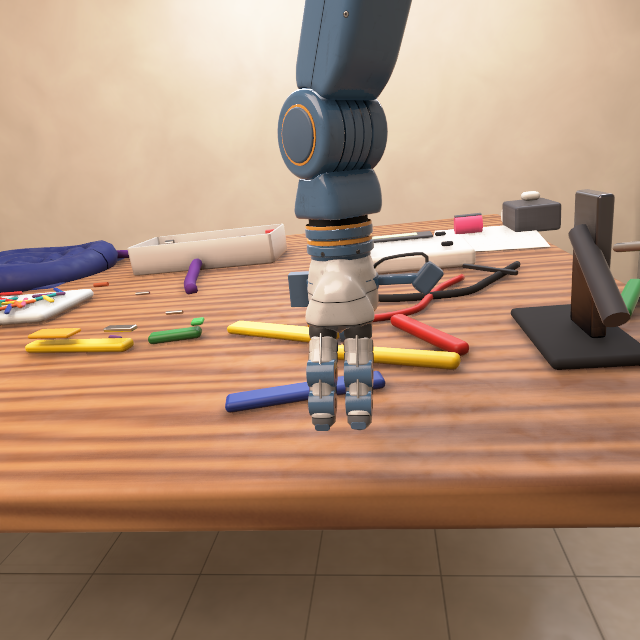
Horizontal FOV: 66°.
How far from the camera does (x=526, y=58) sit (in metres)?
2.259

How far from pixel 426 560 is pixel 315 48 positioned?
1.284m

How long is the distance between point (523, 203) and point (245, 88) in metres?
1.580

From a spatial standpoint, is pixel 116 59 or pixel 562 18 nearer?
pixel 562 18

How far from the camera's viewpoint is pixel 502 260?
1178mm

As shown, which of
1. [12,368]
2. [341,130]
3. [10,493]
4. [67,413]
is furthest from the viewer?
[12,368]

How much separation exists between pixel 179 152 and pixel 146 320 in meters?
1.809

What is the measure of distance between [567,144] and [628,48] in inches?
17.65

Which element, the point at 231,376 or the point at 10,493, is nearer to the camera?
the point at 10,493

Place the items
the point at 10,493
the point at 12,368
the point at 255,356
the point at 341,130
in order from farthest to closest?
the point at 12,368 > the point at 255,356 > the point at 10,493 > the point at 341,130

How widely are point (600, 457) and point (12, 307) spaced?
1.228m

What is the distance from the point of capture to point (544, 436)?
47.8cm

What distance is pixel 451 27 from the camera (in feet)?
7.401

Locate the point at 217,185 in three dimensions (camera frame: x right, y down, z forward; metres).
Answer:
(-0.543, -0.713, 2.616)

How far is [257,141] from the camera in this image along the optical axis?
2.519 m

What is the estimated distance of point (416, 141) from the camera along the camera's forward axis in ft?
7.967

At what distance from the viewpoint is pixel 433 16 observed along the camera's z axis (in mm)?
2250

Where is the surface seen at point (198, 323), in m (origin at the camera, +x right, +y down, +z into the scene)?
(-0.215, 0.006, 0.873)

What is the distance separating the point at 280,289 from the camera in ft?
3.824

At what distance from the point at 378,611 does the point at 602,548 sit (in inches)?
23.78

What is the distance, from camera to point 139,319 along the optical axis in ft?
3.478

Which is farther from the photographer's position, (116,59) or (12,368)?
(116,59)

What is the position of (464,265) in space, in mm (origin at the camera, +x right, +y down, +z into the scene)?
(323, -122, 1104)
